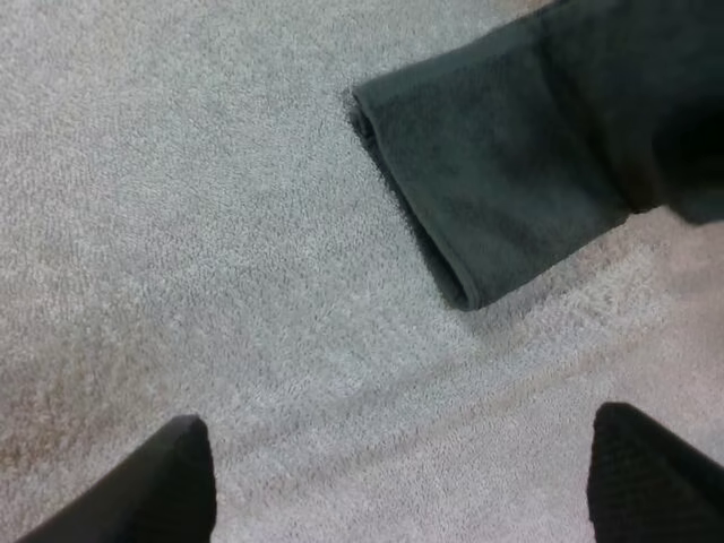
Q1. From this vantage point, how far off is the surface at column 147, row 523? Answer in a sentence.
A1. The camera is separated from the surface at column 147, row 523 by 7.4 cm.

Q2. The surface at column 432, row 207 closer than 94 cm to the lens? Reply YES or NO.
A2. YES.

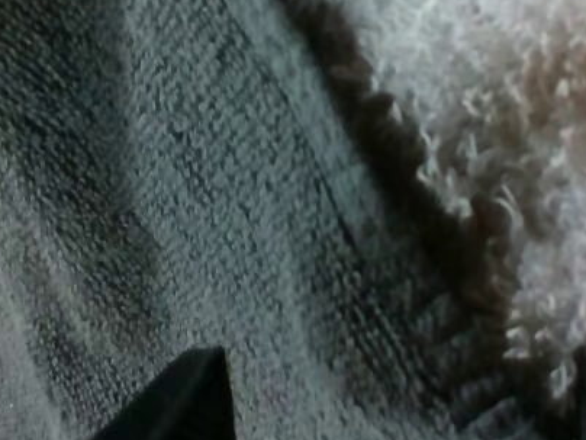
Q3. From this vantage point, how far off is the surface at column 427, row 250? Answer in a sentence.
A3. The camera is separated from the surface at column 427, row 250 by 12.0 cm.

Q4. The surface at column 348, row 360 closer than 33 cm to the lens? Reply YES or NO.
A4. YES.

